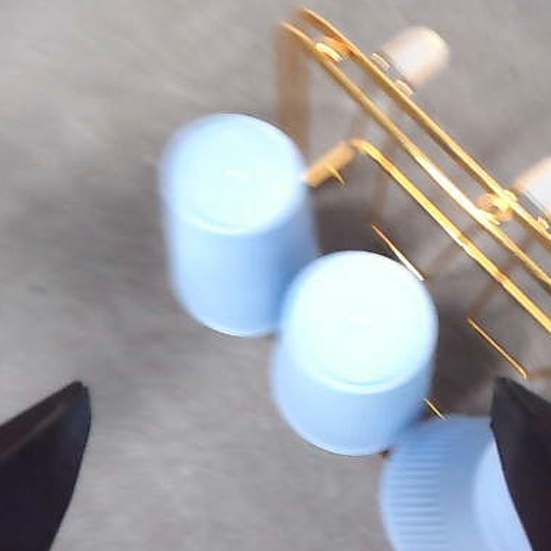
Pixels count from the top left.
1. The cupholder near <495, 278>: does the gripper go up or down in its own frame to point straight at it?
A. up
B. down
B
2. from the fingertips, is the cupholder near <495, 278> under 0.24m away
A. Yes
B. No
B
